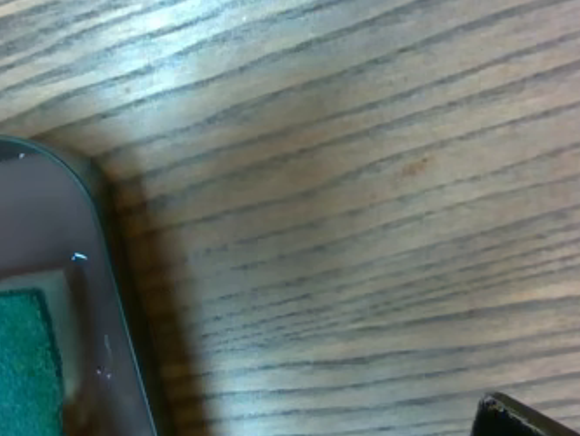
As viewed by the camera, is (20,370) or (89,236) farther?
(89,236)

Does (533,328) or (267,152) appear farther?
(533,328)

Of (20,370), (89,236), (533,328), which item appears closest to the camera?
(20,370)

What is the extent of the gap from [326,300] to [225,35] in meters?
0.09

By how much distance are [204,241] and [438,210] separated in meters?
0.07

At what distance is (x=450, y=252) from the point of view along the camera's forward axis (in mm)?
184

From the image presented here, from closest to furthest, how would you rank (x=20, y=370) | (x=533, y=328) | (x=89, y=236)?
(x=20, y=370) < (x=89, y=236) < (x=533, y=328)

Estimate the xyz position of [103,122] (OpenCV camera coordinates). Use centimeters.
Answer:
(-5.7, -2.9, 16.6)

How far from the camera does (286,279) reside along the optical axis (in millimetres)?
182

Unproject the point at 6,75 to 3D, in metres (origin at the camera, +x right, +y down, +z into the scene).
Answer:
(-0.086, -0.043, 0.160)

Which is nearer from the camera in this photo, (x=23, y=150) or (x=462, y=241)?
(x=23, y=150)

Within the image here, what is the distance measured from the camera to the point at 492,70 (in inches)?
6.79

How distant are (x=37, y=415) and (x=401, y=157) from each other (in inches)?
5.13

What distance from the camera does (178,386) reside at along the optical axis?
18.8 cm

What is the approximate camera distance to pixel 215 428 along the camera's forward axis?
0.633 ft

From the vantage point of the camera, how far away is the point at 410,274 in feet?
0.61

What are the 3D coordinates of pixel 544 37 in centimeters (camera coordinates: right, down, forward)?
(7.0, -5.1, 17.1)

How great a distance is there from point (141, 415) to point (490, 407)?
12.7cm

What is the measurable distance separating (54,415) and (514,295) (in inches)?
5.67

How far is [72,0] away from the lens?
157 millimetres

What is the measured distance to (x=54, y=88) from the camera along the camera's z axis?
0.16 meters

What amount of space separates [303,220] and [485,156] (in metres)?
0.06

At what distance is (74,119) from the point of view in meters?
0.17
